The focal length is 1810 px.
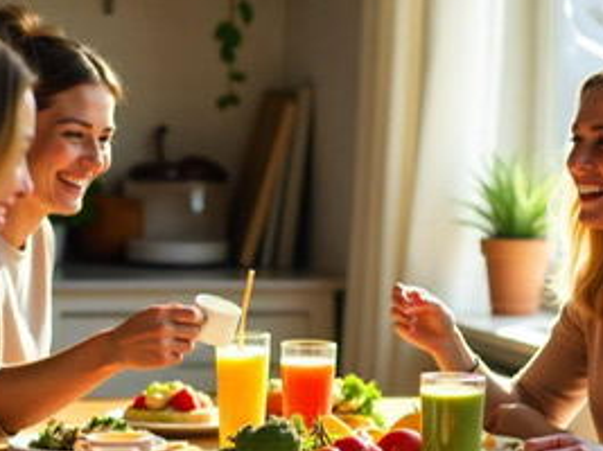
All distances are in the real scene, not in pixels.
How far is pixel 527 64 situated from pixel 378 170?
470 millimetres

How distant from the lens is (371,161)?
3.98 m

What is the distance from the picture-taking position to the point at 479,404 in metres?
1.91

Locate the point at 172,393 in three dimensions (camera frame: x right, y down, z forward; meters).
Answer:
(-0.18, 0.24, 2.57)

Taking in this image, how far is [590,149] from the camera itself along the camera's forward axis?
2423 mm

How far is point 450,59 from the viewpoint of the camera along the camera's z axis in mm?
3840

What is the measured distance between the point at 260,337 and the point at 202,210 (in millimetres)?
2527

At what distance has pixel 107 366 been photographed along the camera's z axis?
95.5 inches

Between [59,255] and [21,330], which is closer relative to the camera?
[21,330]

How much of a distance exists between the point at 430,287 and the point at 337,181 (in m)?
0.68

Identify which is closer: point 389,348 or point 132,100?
point 389,348

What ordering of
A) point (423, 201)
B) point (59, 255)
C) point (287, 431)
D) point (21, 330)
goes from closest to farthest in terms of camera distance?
point (287, 431)
point (21, 330)
point (423, 201)
point (59, 255)

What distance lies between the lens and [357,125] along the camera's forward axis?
4113mm

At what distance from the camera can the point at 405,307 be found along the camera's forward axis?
103 inches

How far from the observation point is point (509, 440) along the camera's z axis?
2.30m

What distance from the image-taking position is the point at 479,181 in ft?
12.5

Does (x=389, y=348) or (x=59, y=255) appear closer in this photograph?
(x=389, y=348)

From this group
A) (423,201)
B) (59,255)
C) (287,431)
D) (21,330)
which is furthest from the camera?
(59,255)

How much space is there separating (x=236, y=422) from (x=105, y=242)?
2517 millimetres

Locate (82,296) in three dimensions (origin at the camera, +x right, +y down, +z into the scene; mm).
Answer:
(-516, 168, 4279)

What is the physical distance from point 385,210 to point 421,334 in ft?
4.29

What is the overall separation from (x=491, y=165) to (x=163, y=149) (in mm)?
1262

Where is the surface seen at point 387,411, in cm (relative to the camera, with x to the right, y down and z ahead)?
(13, 28, 272)
